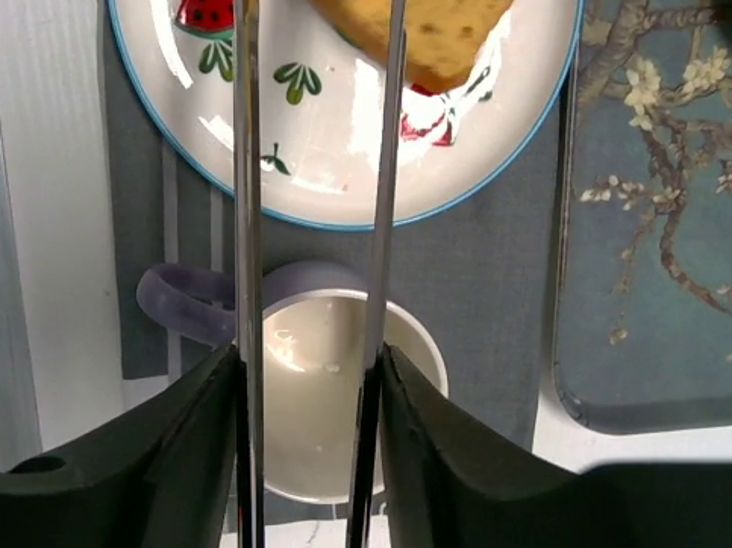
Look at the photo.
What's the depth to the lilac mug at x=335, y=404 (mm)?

286

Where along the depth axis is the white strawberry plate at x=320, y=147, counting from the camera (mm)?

278

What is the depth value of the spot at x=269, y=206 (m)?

0.272

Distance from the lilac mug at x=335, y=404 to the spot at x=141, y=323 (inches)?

4.1

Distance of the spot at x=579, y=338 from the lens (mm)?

331

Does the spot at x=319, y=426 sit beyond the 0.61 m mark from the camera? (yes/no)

No.

